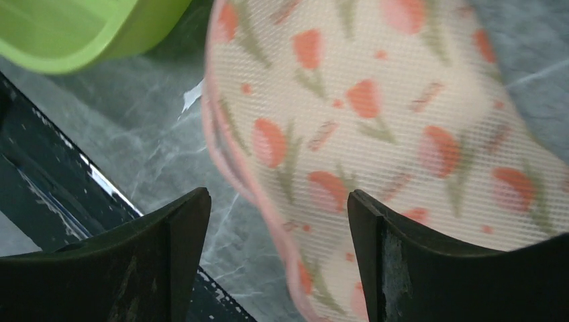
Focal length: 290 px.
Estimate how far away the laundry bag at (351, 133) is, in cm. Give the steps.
Actual size ≈ 18.1 cm
Endpoints: (234, 185), (498, 68)
Apparent size = √((498 - 234)² + (185 - 68)²) = 289 px
Distance from the camera = focal length × actual size / apparent size = 290 × 18.1 / 289 = 18.2 cm
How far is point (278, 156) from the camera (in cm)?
17.5
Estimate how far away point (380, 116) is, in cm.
17.0
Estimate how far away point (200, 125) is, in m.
0.24
